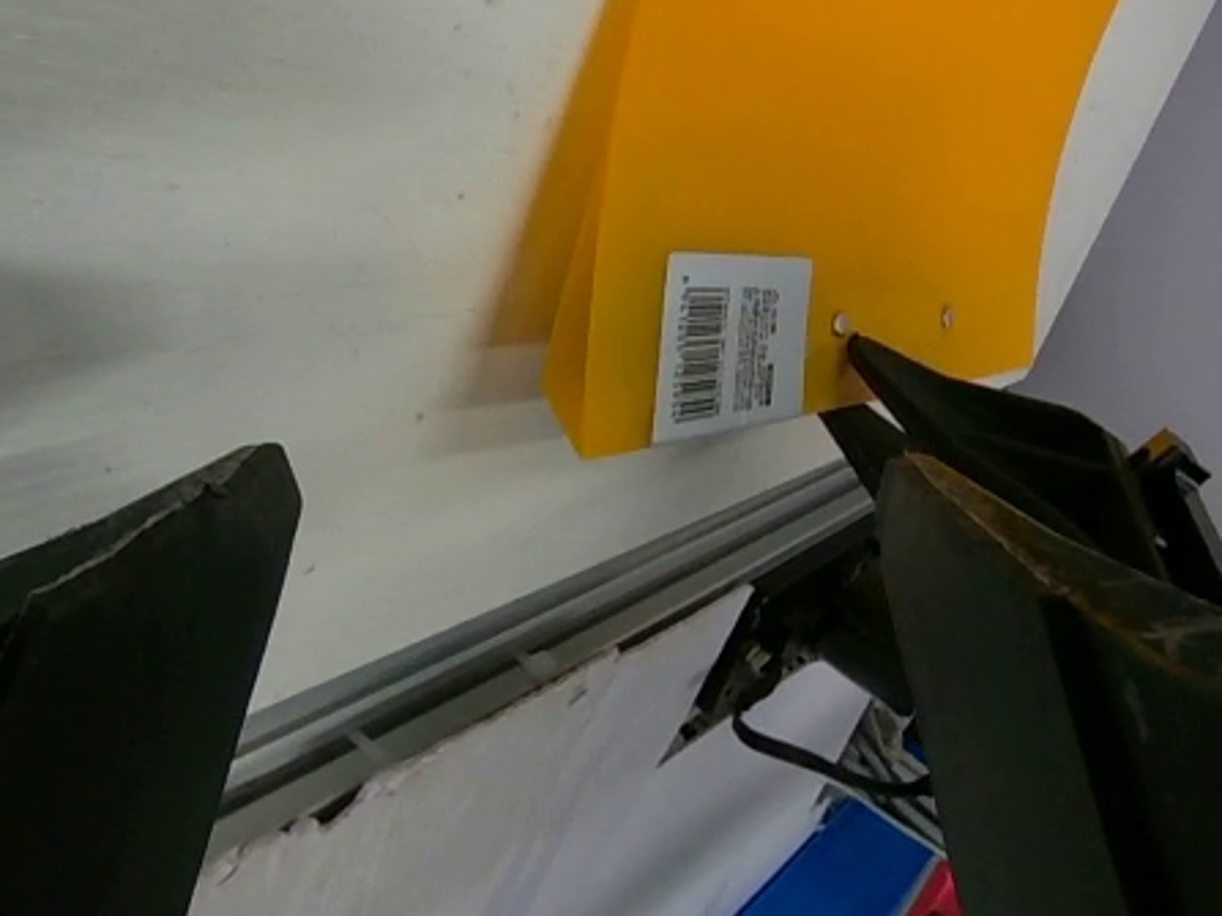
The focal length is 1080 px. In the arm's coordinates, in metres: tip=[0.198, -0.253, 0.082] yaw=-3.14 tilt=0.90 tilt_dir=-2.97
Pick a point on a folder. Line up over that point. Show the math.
Folder: pixel (887, 36)
Going straight down, the gripper lands at: (289, 282)
Gap right in the picture ≈ 0.188 m
Gap up in the picture ≈ -0.026 m (measured in the arm's xy plane; from this camera angle, the point appears above the landing spot)
Picture right, in the arm's axes = (cos(yaw), sin(yaw)) = (cos(-3.14), sin(-3.14)) = (-1.000, -0.002)
Picture up, in the arm's axes = (-sin(yaw), cos(yaw)) = (0.002, -1.000)
Move = gap right * picture right + gap up * picture up = 0.188 * (-1.000, -0.002) + (-0.026) * (0.002, -1.000) = (-0.188, 0.026) m
Goal = tip + move = (0.198, -0.253) + (-0.188, 0.026) = (0.010, -0.227) m
Length of the move = sqrt((-0.188)^2 + 0.026^2) = 0.190 m
Lined up to begin with (within 0.02 m)? 0.190 >= 0.02, so no
